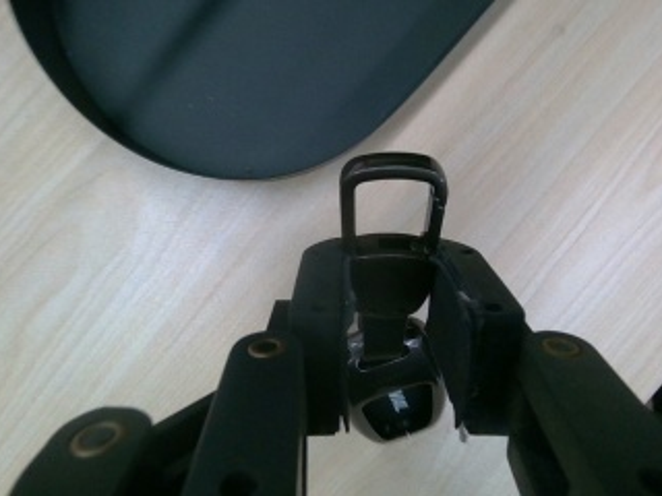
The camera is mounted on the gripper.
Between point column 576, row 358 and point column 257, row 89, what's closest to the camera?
point column 576, row 358
